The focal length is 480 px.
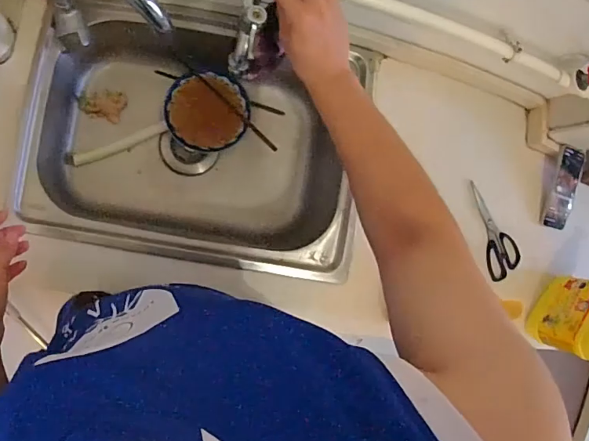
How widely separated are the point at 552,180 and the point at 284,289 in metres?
0.589

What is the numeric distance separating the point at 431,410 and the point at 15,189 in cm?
64.1

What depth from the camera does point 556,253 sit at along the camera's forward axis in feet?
2.967

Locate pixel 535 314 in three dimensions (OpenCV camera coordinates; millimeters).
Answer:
(499, 180, 875)

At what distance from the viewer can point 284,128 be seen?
0.886 meters

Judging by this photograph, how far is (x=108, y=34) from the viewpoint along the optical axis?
28.76 inches

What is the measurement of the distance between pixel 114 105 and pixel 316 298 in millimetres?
491

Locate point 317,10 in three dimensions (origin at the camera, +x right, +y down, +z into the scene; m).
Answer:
(0.034, -0.218, 0.474)

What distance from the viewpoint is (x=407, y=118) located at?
31.15 inches

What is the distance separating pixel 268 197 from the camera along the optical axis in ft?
2.807

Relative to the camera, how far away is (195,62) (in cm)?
79.6

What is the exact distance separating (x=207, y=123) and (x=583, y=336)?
2.523ft

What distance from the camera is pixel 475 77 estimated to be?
809mm

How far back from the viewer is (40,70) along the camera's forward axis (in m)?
0.631

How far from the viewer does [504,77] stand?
0.813 meters

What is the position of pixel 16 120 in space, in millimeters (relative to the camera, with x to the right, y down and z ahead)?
(-412, -156, 624)
